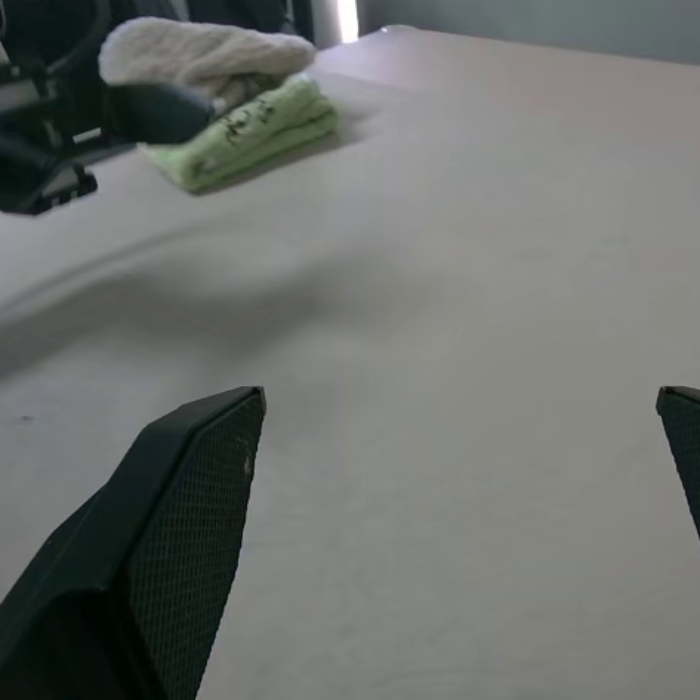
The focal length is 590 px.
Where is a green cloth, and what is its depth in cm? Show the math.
Pixel: (287, 116)
Edges: (167, 175), (323, 98)
Size in the image = sqrt((323 - 167)**2 + (175 - 98)**2) = 174 px
Real size ~ 14.1 cm
Distance from the camera = focal length * real size / size in the image = 590 * 14.1 / 174 = 47.8 cm
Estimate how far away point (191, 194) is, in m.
0.460
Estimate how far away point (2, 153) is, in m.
0.232
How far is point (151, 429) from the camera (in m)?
0.077
